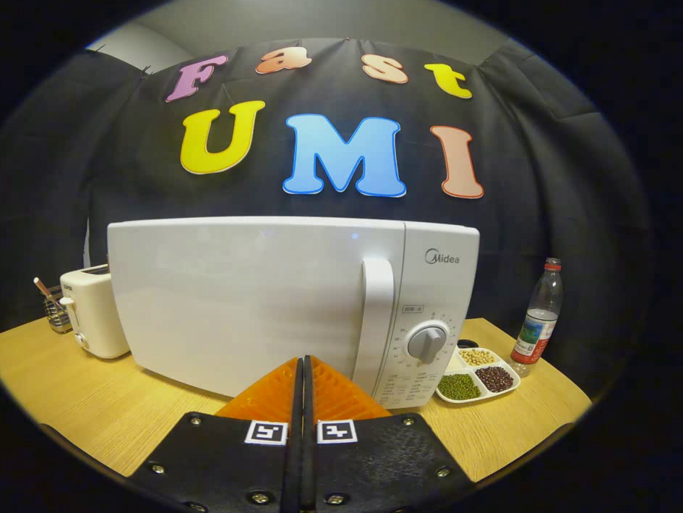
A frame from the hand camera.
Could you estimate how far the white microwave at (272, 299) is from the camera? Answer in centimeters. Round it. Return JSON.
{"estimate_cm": 17}
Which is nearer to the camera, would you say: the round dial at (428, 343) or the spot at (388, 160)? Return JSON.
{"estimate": "round dial at (428, 343)"}
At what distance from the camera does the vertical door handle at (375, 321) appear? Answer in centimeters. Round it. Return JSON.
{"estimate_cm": 17}
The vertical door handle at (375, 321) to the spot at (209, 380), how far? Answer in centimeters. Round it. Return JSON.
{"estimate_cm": 19}
